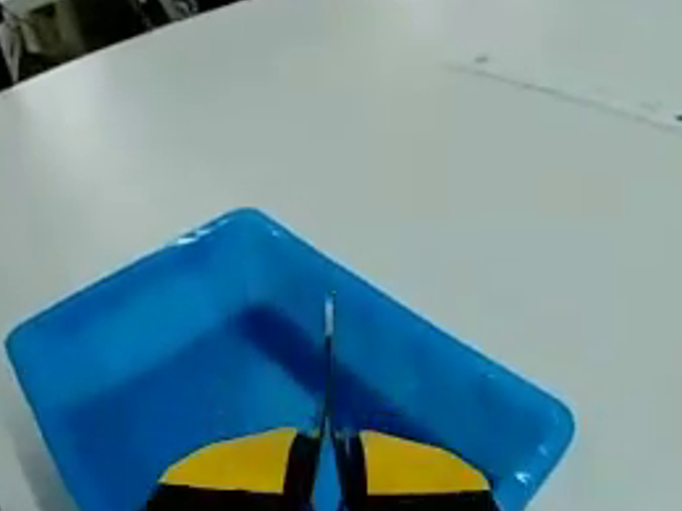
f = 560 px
how far between the spot at [355, 166] and the spot at [599, 436]
Measure in centimeters. Answer: They're about 23.3 cm apart.
Please estimate how far the spot at [607, 292] lies from the spot at [205, 436]. Measure in centimeters. Answer: I'd say 19.0 cm.
Which one's further back, the spot at [205, 436] or the spot at [507, 14]? Answer: The spot at [507, 14] sits farther back.
Give me the depth of the spot at [355, 166]. Measure in centimeters. Answer: 36.1 cm, roughly.
From the camera's point of view, is the spot at [536, 365] or the spot at [150, 61] farther away? Answer: Looks like the spot at [150, 61].
What's the distance to the spot at [599, 436] from the camera position (centimeters)? Answer: Roughly 18.9 cm.
Compute the depth of the spot at [607, 292] in camera coordinates. Measure in centimeters. Answer: About 24.6 cm.
Distance from the spot at [507, 14] to the spot at [536, 365] (centimeters)? Answer: ~52.1 cm
